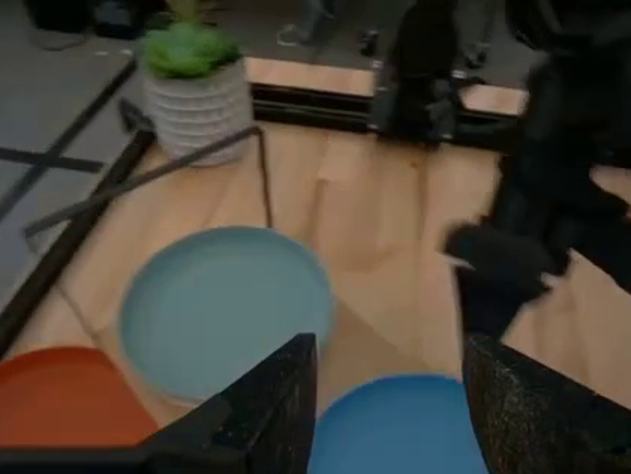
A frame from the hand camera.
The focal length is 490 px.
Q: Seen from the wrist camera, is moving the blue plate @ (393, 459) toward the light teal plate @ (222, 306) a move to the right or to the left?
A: left
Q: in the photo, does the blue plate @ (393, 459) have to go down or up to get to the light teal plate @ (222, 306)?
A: up
